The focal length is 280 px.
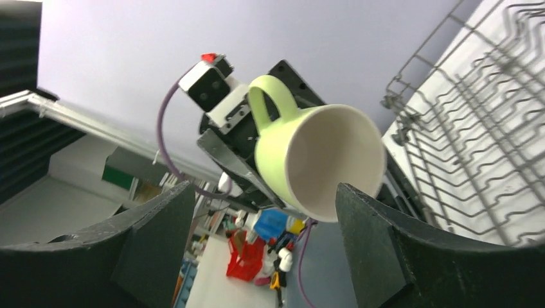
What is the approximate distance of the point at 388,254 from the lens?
0.086m

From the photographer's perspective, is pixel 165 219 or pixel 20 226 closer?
pixel 165 219

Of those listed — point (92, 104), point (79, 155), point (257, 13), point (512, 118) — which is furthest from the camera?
point (79, 155)

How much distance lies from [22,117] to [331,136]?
149.70 inches

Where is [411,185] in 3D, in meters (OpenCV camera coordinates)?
(0.280, 0.064, 0.551)

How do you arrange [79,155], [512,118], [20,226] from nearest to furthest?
1. [512,118]
2. [20,226]
3. [79,155]

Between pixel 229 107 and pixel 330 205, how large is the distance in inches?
6.49

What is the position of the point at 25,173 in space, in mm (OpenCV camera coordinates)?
(-2857, 233, 3209)

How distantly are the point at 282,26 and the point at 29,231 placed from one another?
376.8 centimetres

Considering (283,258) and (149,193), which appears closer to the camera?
(283,258)

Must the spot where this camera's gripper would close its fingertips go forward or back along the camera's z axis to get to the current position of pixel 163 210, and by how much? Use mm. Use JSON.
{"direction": "back", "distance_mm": 45}

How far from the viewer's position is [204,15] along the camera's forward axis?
662mm

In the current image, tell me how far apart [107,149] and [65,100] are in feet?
11.180

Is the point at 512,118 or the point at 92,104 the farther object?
the point at 92,104

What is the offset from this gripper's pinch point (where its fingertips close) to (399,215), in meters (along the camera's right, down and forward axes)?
(0.047, 0.003, -0.054)

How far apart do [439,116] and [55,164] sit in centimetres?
419.8

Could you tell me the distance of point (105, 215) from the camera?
346.5cm

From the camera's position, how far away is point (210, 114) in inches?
12.29

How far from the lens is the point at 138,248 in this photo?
0.084 meters

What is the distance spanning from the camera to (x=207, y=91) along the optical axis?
0.979 ft

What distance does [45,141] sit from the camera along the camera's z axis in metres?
3.290

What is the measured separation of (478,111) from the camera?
0.461m

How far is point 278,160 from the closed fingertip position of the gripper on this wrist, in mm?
37

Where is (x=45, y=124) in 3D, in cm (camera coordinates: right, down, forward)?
(-264.5, -34.0, 324.5)

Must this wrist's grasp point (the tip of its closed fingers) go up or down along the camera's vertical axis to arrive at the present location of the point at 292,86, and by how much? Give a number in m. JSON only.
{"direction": "up", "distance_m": 0.087}

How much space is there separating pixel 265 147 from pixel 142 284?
13.9 cm

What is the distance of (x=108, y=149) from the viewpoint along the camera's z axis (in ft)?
12.465
